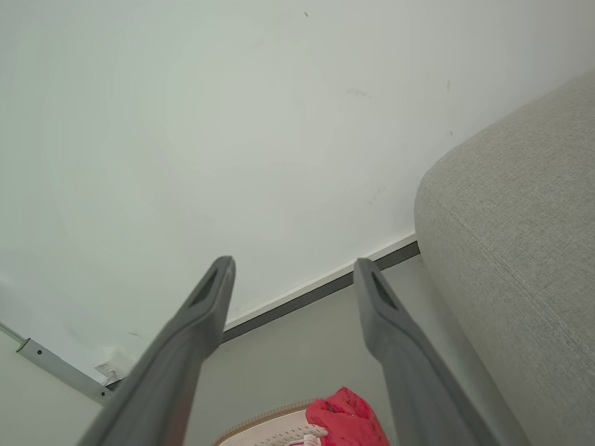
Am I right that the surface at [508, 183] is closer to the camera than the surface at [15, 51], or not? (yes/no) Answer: yes
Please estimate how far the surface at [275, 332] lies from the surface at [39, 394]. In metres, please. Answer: 0.642 meters
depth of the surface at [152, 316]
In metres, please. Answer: 0.888 meters
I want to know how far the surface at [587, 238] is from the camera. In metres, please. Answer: 0.214 meters
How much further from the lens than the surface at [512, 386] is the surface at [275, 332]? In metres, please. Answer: 0.596 meters
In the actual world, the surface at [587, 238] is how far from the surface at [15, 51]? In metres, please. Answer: 0.899 meters
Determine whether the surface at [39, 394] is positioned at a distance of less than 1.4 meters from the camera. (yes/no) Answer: yes
